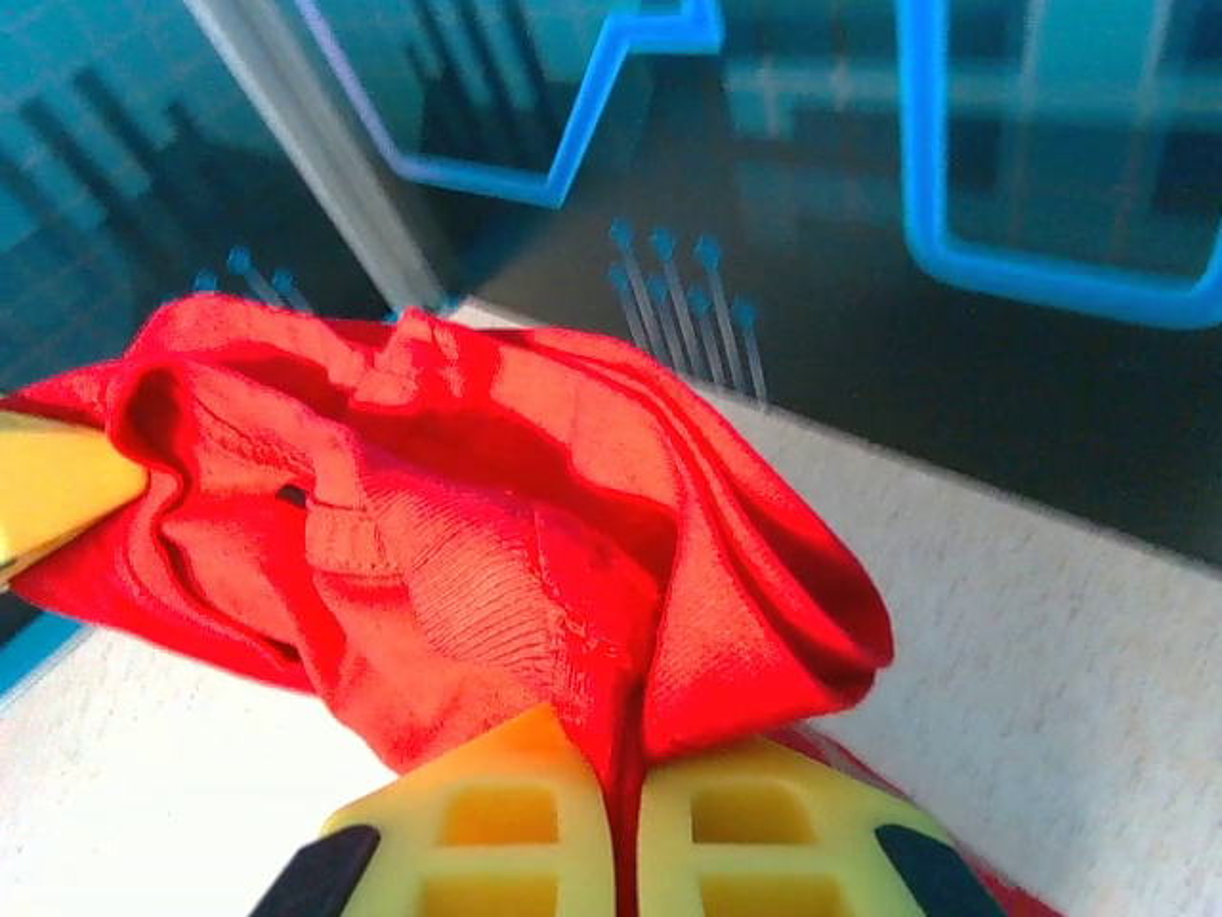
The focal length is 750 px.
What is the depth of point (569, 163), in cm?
47.3
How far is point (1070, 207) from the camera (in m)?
0.283
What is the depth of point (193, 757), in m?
0.485
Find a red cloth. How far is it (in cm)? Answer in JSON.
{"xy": [527, 524], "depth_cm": 8.8}
